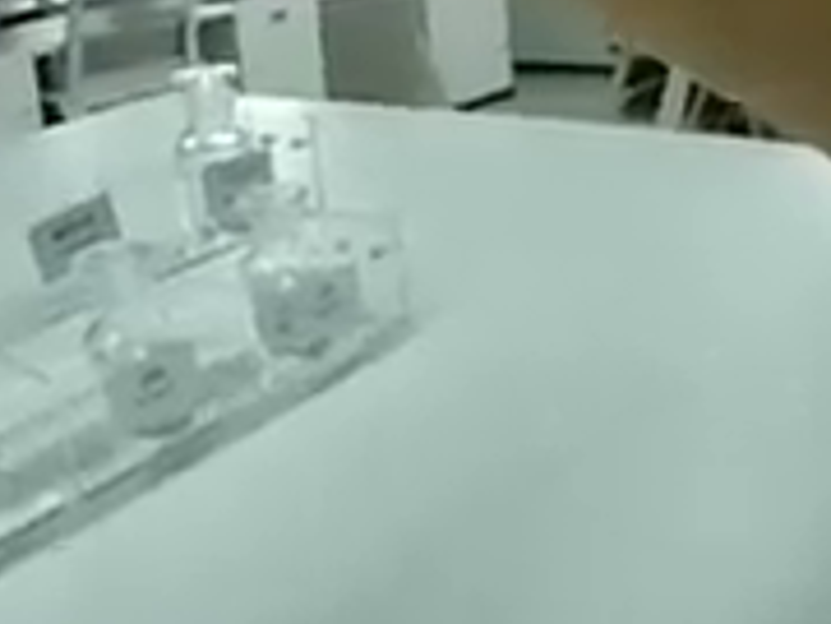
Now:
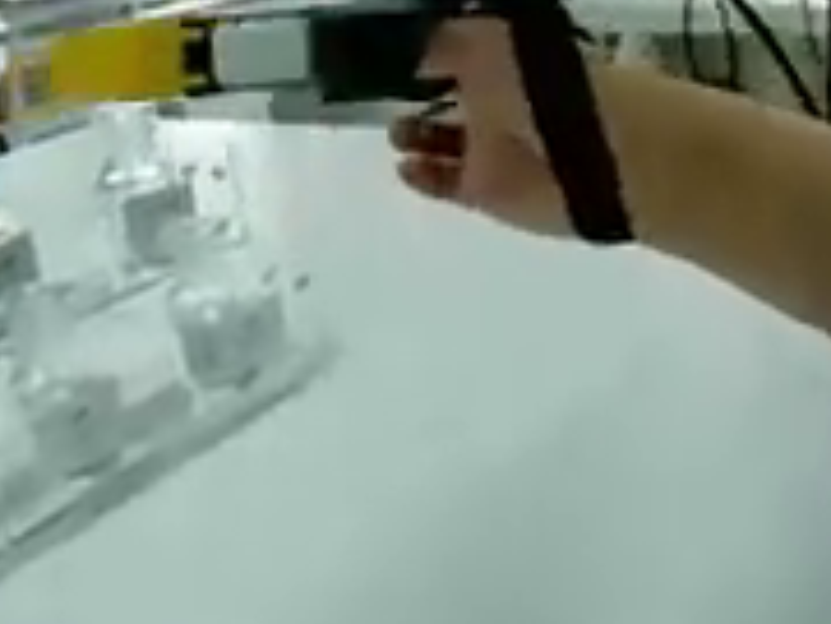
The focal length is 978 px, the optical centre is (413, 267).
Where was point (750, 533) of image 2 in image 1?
[816, 518]
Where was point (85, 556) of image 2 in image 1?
[155, 515]
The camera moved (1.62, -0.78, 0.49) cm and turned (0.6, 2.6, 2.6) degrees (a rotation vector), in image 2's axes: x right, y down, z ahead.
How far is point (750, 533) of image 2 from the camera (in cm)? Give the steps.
Same point in image 1: (816, 518)
Lens distortion: too large to triangulate
Estimated depth: about 35.7 cm
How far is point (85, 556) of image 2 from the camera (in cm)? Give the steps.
Same point in image 1: (155, 515)
Lens distortion: too large to triangulate
Estimated depth: about 39.0 cm
